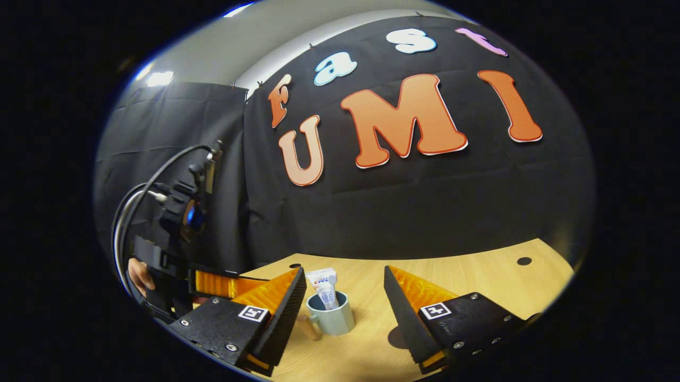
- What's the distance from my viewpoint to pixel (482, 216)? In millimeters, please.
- 371 mm
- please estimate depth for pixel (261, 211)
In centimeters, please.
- 90.1 cm
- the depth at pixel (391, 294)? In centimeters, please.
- 11.2 cm
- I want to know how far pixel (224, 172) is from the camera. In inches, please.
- 32.5 in
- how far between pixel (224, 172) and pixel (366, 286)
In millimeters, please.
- 986 mm
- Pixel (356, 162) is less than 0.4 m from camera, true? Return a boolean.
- False
